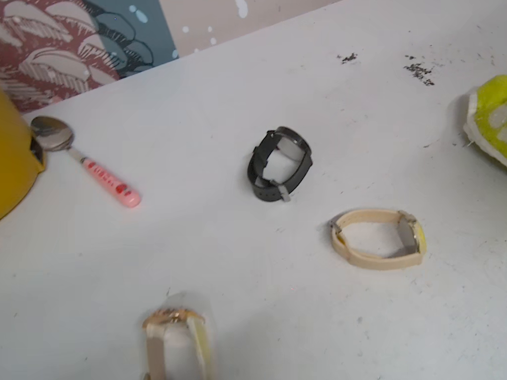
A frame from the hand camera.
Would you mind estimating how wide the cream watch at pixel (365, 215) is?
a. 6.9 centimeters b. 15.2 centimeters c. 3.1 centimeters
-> a
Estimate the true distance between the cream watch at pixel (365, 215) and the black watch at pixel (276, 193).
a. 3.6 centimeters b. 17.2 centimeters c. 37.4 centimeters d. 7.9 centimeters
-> d
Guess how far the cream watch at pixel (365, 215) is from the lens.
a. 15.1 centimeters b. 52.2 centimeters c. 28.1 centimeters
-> c
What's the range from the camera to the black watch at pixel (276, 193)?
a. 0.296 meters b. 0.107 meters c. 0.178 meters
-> a
